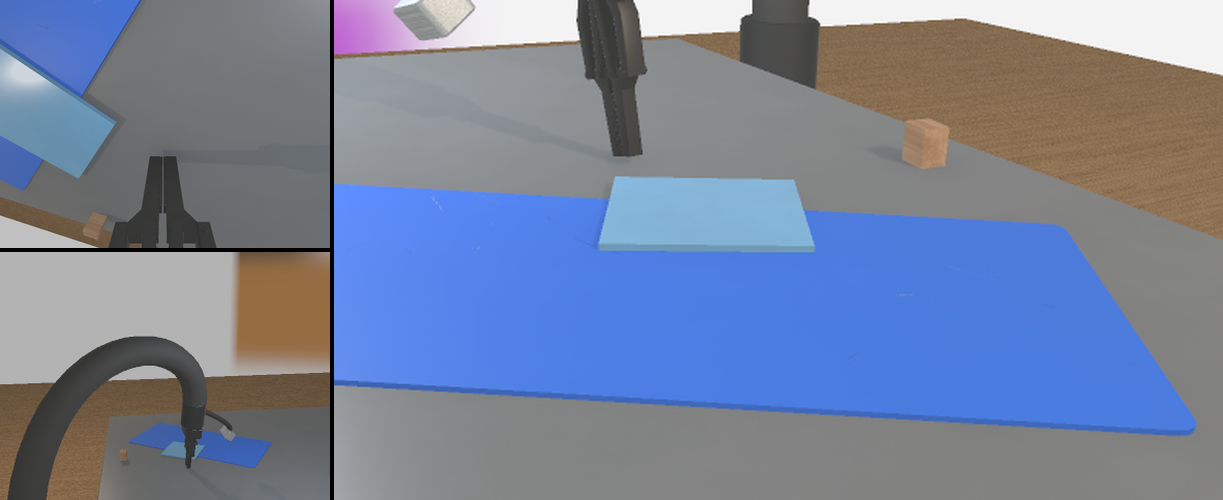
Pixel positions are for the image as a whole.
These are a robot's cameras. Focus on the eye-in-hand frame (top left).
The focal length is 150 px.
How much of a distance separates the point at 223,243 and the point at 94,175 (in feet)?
0.632

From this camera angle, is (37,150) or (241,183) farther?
(37,150)

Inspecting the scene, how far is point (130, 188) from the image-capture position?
177mm

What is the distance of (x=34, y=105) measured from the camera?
0.122 m

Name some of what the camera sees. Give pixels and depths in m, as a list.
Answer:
- tile [48,116]: 0.126 m
- block [94,225]: 0.231 m

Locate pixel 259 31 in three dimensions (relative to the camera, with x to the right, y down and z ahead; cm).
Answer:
(4.3, -4.2, 7.0)

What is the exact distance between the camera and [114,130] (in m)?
0.128

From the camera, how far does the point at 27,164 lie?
19.3 cm

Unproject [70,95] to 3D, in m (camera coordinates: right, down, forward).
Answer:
(-0.066, -0.020, 0.109)

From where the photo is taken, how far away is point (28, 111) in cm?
12.8

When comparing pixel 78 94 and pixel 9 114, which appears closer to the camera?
pixel 78 94

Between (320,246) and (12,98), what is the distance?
32.8 cm

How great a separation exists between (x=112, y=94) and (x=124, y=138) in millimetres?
40

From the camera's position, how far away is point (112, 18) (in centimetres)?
7.8

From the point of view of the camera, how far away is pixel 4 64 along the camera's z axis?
0.105m

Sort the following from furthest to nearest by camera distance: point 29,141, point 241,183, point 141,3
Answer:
1. point 29,141
2. point 241,183
3. point 141,3

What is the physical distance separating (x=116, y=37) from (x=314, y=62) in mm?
99

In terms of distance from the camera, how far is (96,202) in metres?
0.221
